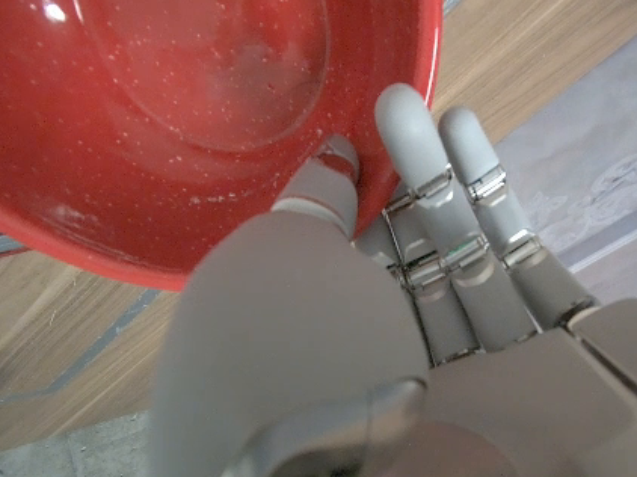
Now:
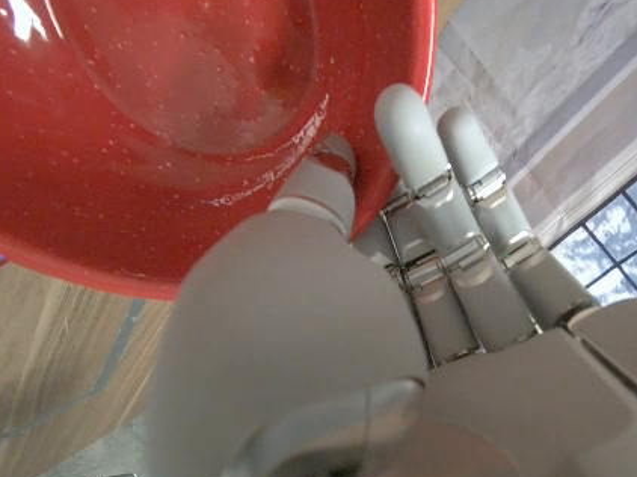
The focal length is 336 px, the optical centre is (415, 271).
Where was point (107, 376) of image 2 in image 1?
[67, 379]
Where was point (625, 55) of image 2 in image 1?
[630, 223]
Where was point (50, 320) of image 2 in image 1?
[40, 309]
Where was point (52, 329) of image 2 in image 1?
[37, 318]
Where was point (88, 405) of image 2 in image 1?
[35, 403]
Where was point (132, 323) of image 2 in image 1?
[113, 333]
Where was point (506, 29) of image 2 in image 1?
[529, 174]
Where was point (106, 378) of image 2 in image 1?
[65, 380]
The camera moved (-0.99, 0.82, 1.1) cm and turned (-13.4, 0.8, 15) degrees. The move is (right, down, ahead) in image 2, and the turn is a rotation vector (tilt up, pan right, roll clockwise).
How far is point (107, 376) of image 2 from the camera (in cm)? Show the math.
Same point in image 1: (67, 379)
Lens distortion: small, but non-square pixels can throw off triangulation
Depth ≈ 45.5 cm
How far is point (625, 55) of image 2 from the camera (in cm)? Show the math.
Same point in image 1: (630, 223)
Lens distortion: small, but non-square pixels can throw off triangulation
Depth ≈ 37.3 cm
